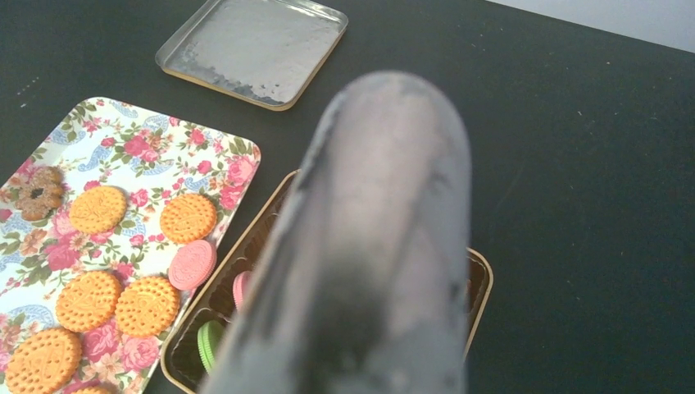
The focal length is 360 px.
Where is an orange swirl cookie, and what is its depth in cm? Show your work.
Pixel: (85, 307)
Opposite edges: (77, 331), (97, 271)
Size in pixels = sqrt((97 - 77)**2 + (331 - 271)**2) = 63 px
Actual size ~ 4.7 cm
Depth = focal length * actual size / size in pixels = 360 * 4.7 / 63 = 26.9 cm
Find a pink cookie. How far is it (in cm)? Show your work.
Pixel: (192, 266)
Opposite edges: (177, 288), (207, 242)
Size in pixels = sqrt((207 - 177)**2 + (288 - 242)**2) = 55 px
Actual size ~ 4.3 cm
Depth = focal length * actual size / size in pixels = 360 * 4.3 / 55 = 28.1 cm
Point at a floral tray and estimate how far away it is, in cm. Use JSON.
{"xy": [119, 145], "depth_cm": 36.5}
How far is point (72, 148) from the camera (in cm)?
36.3
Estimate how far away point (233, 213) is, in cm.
32.3
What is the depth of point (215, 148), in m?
0.37
